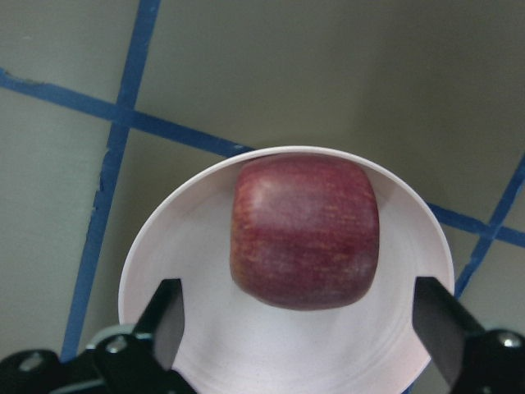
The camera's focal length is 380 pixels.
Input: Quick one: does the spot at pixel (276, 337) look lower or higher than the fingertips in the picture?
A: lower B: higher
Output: A
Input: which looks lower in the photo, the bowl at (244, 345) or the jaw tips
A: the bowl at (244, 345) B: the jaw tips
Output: A
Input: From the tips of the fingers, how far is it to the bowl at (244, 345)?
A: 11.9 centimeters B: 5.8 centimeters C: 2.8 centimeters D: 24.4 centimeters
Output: A
